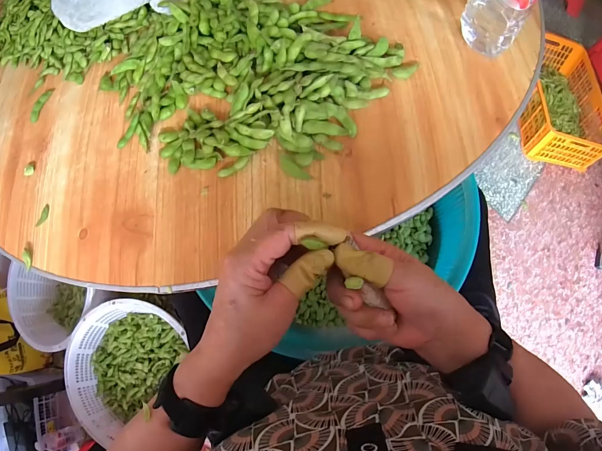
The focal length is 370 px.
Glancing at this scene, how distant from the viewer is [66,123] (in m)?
0.413

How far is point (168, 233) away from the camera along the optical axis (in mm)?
357

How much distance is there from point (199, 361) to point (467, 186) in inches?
16.02

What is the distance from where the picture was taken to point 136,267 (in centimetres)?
35.1

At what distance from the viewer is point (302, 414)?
0.849 feet

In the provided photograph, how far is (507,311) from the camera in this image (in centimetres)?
98.0

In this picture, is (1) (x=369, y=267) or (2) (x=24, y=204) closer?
(1) (x=369, y=267)

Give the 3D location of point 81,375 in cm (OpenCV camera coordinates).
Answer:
(-60.6, 42.0, 83.1)

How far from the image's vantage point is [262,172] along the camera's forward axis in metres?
0.361

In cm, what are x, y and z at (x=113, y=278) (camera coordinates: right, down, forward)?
(-19.8, 5.5, 35.1)

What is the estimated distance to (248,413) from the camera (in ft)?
0.894

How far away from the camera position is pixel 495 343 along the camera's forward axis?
263 millimetres

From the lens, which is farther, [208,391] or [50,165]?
[50,165]

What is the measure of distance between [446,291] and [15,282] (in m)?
1.250

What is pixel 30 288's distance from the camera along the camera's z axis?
99.1 centimetres

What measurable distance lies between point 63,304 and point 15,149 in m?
0.859

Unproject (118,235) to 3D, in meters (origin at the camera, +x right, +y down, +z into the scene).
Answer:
(-0.196, 0.009, 0.362)

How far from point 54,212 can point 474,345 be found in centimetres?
47.5

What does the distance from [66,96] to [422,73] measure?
47.2 centimetres

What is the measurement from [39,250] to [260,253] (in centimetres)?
31.7
